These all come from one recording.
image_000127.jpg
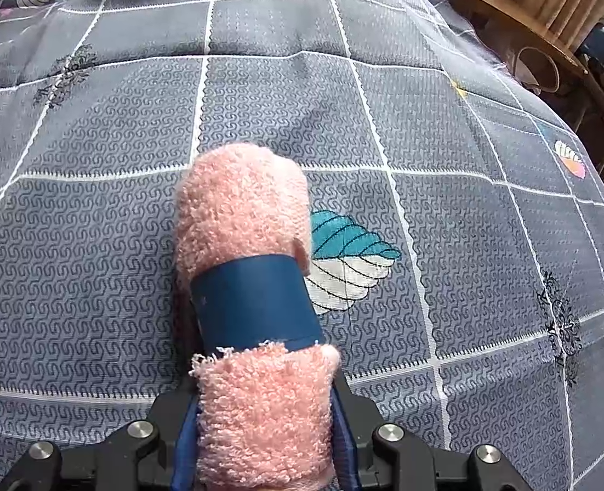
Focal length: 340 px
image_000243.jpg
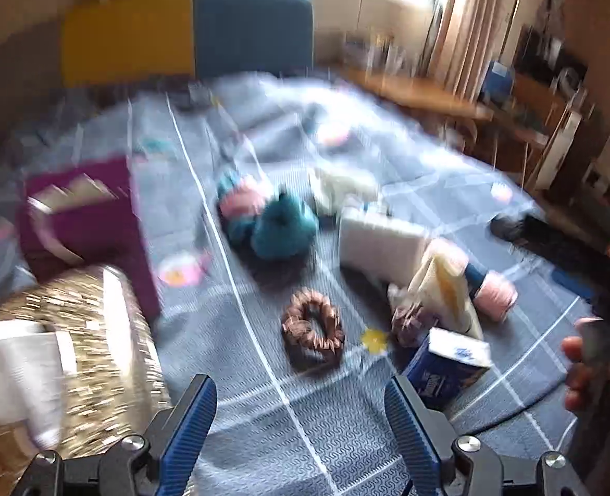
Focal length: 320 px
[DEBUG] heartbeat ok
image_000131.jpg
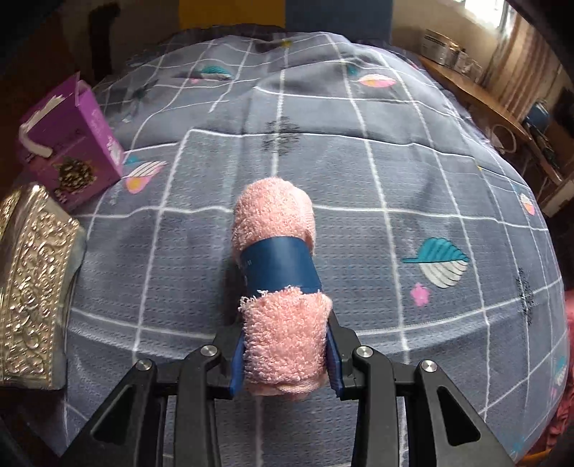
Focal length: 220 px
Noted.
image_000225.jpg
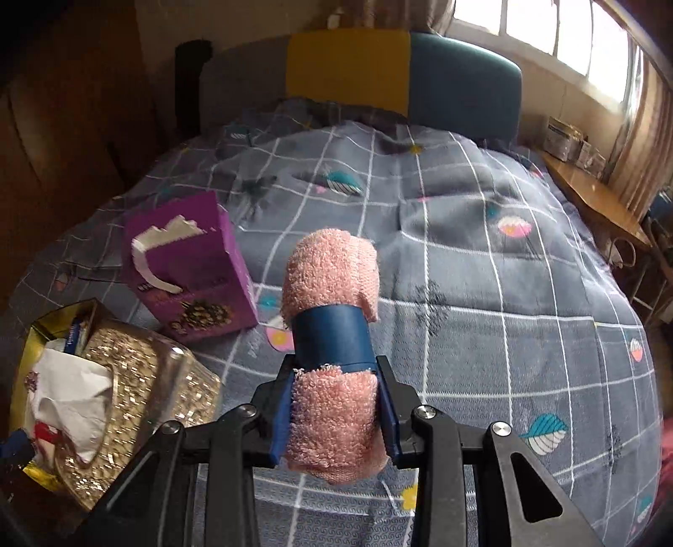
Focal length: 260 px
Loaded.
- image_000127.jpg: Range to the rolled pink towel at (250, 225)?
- 4.3 inches or so.
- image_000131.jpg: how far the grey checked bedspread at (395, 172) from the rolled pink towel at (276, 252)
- About 7.2 inches apart.
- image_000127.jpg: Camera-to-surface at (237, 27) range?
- Roughly 8.7 inches from the viewpoint.
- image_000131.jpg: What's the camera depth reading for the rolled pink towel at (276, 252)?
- Depth: 4.2 inches.
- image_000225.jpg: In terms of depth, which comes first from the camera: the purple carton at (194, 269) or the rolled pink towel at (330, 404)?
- The rolled pink towel, by the look of it.
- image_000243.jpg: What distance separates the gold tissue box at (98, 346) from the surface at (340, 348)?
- 7.7 inches
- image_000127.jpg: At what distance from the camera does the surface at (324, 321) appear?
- Approximately 5.4 inches.
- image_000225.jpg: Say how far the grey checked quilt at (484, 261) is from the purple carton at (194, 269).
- Roughly 14.2 inches.
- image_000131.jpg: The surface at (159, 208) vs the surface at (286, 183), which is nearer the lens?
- The surface at (286, 183) is in front.
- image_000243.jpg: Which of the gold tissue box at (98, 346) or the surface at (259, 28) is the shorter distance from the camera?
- Looks like the gold tissue box at (98, 346).
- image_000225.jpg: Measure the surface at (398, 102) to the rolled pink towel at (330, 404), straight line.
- That's roughly 32.4 inches.
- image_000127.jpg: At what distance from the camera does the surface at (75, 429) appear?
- About 3.6 inches.
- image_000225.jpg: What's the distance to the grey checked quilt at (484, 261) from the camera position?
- The camera is 12.9 inches from the grey checked quilt at (484, 261).
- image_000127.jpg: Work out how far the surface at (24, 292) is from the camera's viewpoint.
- Around 4.3 inches.
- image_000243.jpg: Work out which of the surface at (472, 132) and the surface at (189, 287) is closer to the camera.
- The surface at (189, 287) is nearer.
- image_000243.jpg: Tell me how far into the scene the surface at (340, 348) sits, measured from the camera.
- 10.5 inches, roughly.
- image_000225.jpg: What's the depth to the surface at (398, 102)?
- 23.7 inches from the camera.
